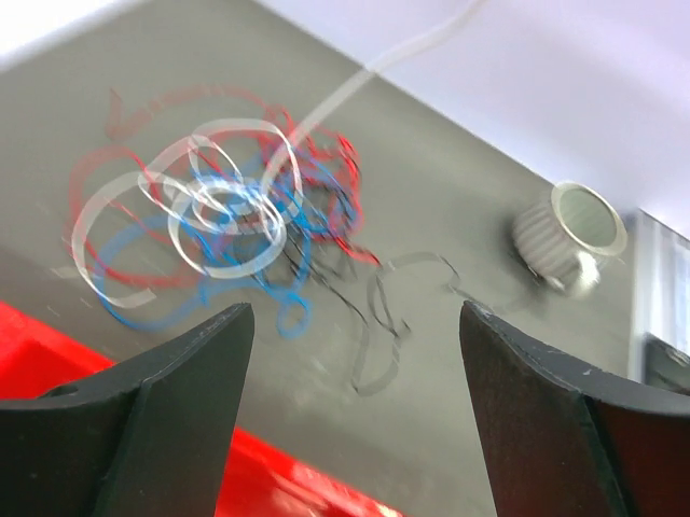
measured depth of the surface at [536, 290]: 47 centimetres
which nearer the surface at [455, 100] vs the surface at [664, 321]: The surface at [664, 321]
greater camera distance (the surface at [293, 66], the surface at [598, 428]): The surface at [293, 66]
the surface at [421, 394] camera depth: 36 centimetres
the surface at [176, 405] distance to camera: 9 centimetres
